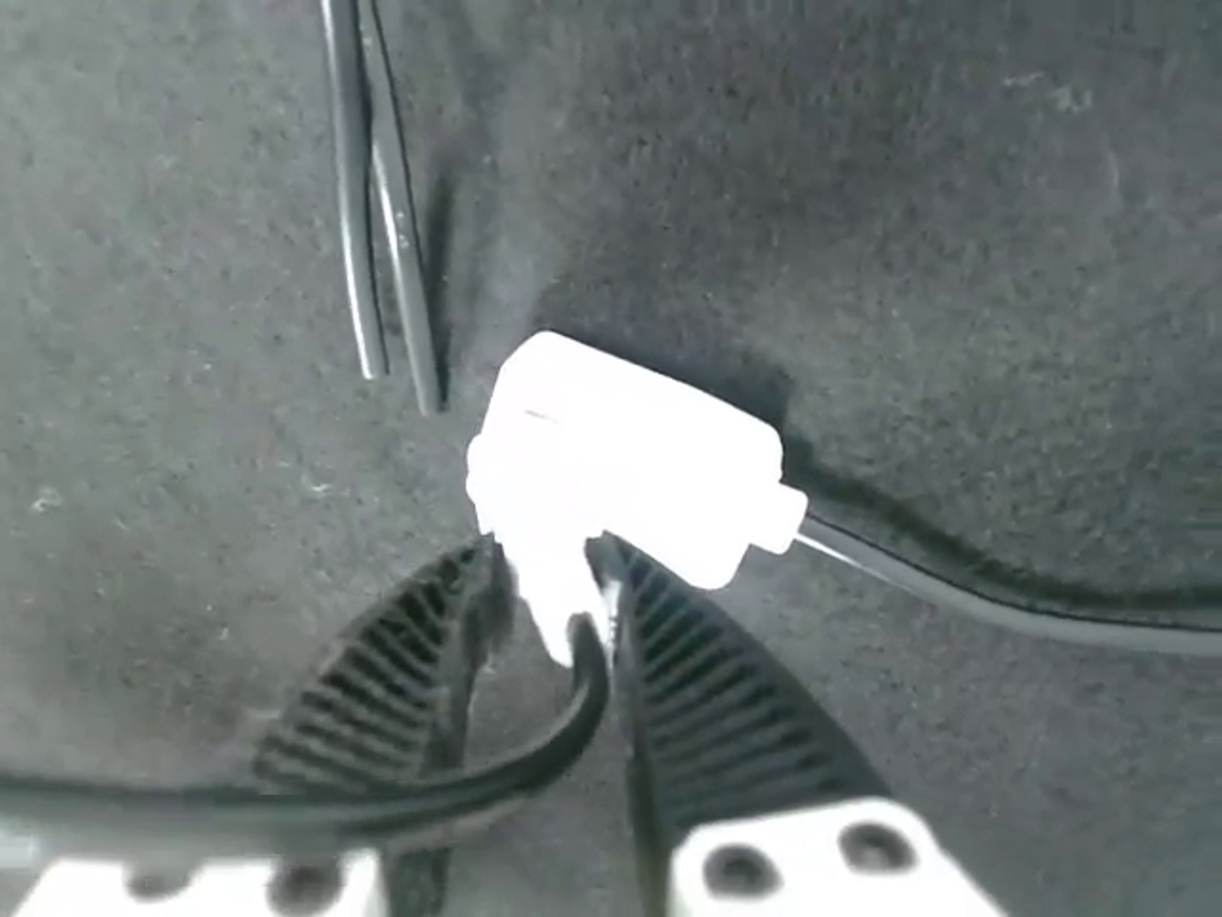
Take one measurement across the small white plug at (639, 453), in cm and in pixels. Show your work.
Real size: about 4.5 cm
Edge pixels: (495, 535), (728, 404)
Size in the image = sqrt((728 - 495)^2 + (535 - 404)^2) = 267 px
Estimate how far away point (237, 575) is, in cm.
18.9
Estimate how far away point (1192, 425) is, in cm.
14.1
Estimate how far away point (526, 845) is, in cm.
21.2
